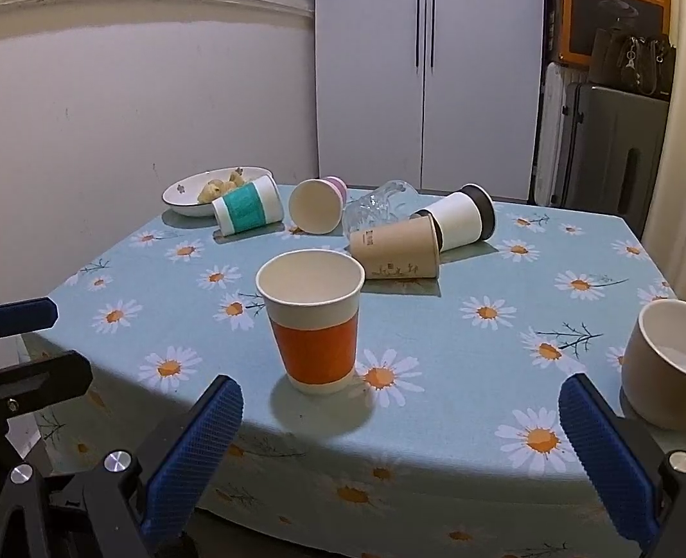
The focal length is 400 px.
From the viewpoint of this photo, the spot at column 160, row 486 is 2.7 in away.
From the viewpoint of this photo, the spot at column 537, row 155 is 59.9 in away.
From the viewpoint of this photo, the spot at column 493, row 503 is 9.0 in away.
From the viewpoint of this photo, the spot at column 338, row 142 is 70.6 in away.
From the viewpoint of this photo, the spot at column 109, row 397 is 13.2 in away.
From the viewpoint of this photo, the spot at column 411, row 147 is 66.7 in away.
